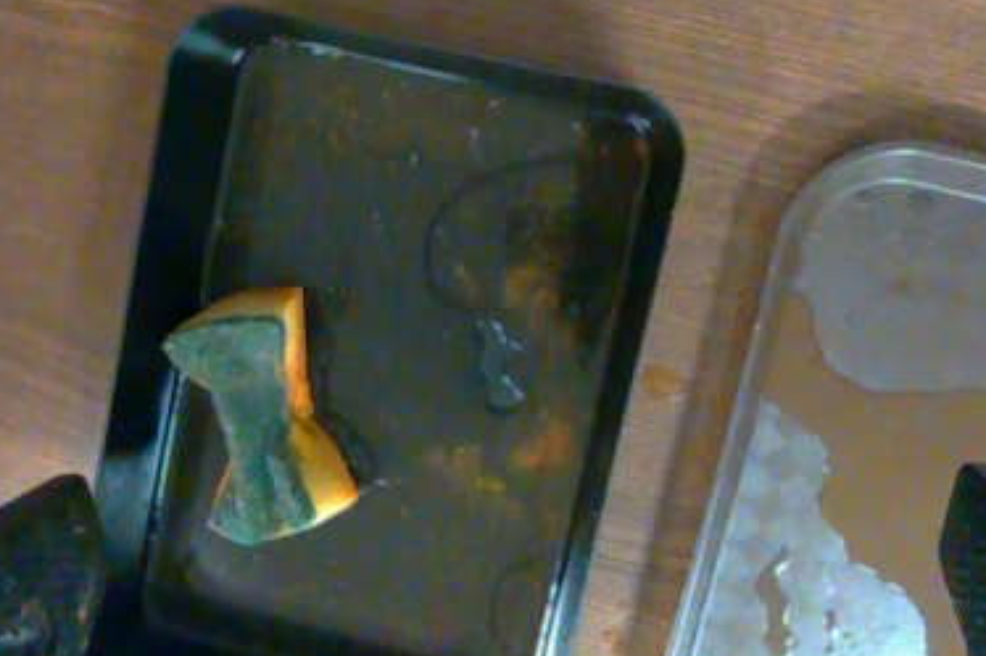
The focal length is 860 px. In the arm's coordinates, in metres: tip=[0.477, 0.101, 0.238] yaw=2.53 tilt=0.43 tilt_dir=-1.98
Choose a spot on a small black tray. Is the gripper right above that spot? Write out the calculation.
Small black tray: at (423, 54)
Going straight down, the gripper lands at: (582, 280)
Gap right in the image ≈ -0.062 m
Gap up in the image ≈ 0.086 m
Image right, in the arm's axes = (cos(yaw), sin(yaw)) = (cos(2.53), sin(2.53)) = (-0.819, 0.574)
Image up, in the arm's axes = (-sin(yaw), cos(yaw)) = (-0.574, -0.819)
Move = gap right · image right + gap up · image up = -0.062 · (-0.819, 0.574) + 0.086 · (-0.574, -0.819) = (0.001, -0.106) m
New position = tip + move = (0.477, 0.101) + (0.001, -0.106) = (0.478, -0.005) m
Distance to move = √(0.001² + (-0.106)²) = 0.106 m
Lined up (within 0.02 m)? 0.106 ≥ 0.02, so no
